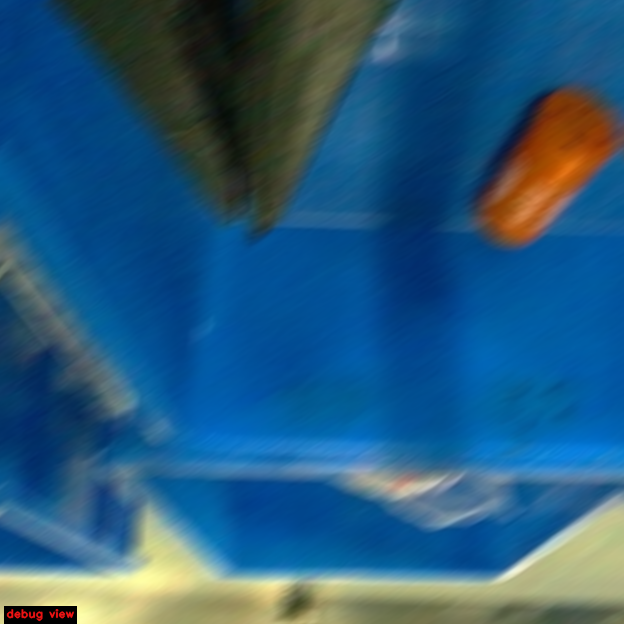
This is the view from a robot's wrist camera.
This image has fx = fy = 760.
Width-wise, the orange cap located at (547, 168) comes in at 4.3cm.
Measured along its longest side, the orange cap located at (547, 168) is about 9.3cm.
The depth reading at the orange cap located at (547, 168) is 39.6cm.
